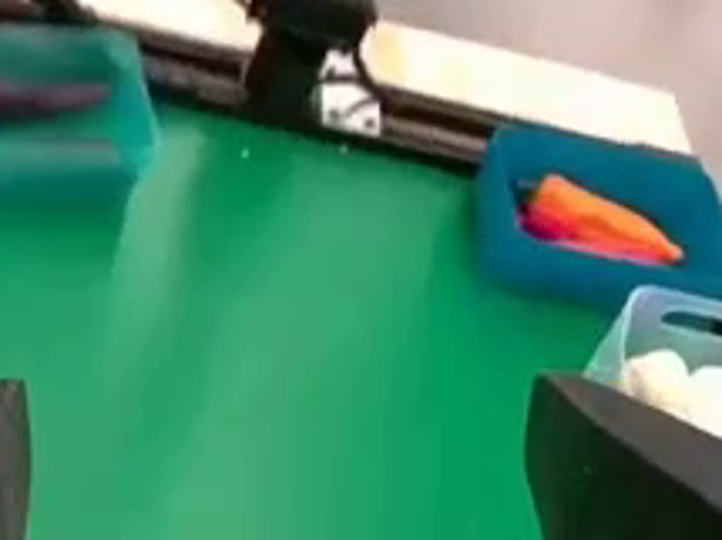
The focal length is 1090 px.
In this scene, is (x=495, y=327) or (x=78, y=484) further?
(x=495, y=327)

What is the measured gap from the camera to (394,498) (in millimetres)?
707

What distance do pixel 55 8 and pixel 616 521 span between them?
0.80 m

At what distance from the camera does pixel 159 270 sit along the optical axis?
0.76 metres

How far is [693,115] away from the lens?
2.73m

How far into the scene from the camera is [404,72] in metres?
1.01

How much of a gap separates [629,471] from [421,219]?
2.640 ft

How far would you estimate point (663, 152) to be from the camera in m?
1.02

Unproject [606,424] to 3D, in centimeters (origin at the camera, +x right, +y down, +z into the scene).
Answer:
(2.0, 1.3, 9.7)

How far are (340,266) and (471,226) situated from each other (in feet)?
0.45

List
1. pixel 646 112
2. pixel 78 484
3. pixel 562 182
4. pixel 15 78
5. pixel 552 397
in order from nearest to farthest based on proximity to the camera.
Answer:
pixel 552 397, pixel 78 484, pixel 15 78, pixel 562 182, pixel 646 112

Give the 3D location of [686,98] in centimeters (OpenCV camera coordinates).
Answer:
(75.7, -40.9, 276.5)

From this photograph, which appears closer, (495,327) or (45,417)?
(45,417)

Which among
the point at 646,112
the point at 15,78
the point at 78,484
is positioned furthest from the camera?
the point at 646,112

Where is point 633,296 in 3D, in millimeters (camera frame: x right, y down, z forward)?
(181, 18, 790)

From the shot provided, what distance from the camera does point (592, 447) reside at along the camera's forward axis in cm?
9.7

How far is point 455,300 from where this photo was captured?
846 millimetres

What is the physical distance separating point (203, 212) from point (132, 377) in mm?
168

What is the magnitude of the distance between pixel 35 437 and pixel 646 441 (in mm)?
595

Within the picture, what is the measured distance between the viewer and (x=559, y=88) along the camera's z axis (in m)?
1.08

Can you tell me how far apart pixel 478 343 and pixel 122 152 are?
294 millimetres

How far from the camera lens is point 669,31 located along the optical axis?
9.775 ft
